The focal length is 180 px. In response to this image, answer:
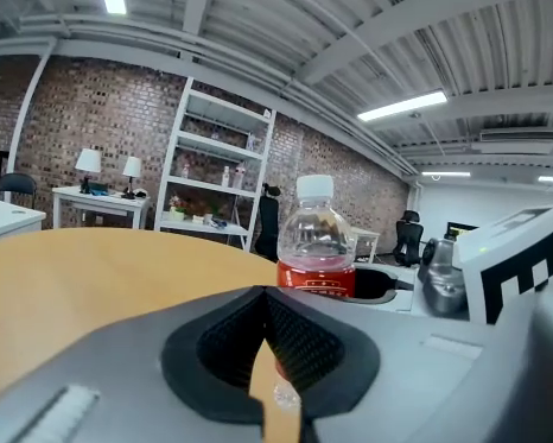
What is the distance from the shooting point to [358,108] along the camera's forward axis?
2.79 metres

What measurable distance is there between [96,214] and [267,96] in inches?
111.53

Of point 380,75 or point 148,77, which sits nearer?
point 148,77

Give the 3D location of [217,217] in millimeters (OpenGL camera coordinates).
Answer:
(-789, 39, -2340)

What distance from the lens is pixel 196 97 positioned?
1383 millimetres

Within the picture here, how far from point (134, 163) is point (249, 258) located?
4.631 ft

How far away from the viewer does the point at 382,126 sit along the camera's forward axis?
2.69 m

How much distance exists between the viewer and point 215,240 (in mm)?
2385

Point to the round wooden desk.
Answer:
(61, 277)

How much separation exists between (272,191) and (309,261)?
221.2cm

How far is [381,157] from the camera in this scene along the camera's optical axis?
3.94m

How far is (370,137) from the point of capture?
3115 mm

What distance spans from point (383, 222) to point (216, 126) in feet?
15.03

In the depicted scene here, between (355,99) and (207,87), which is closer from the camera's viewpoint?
(207,87)

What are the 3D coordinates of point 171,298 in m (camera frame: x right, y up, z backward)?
(-0.232, -0.181, -0.358)

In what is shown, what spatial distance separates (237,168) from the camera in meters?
1.84

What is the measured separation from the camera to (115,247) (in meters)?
0.48

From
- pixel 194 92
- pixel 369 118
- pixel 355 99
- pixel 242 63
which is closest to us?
pixel 194 92
